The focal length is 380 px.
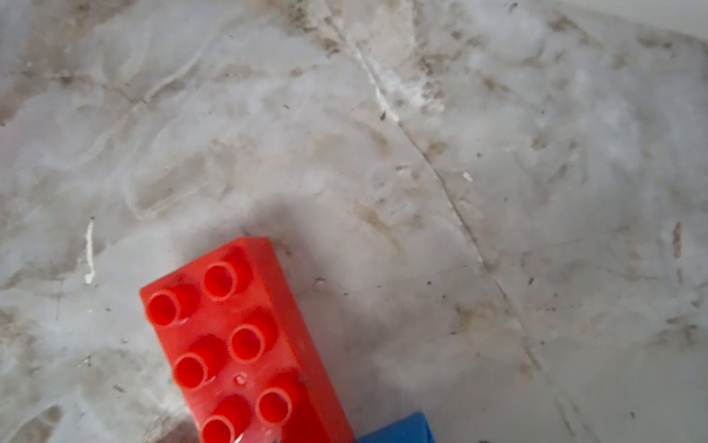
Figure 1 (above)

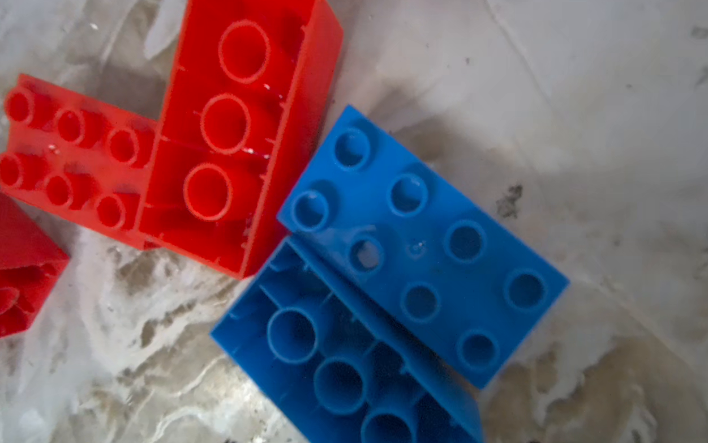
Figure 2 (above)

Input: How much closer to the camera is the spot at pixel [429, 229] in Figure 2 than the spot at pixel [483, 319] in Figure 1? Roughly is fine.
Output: 2cm
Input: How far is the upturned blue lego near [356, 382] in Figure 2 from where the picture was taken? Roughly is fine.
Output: roughly 10cm
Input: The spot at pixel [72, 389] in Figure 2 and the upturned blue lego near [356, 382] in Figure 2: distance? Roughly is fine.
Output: roughly 11cm
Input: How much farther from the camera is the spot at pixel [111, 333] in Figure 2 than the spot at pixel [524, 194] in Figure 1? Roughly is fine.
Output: 2cm
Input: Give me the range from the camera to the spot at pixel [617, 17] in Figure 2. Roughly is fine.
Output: roughly 9cm
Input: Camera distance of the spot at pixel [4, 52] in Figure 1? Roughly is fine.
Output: roughly 13cm
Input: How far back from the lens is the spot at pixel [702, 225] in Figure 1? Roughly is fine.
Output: roughly 10cm
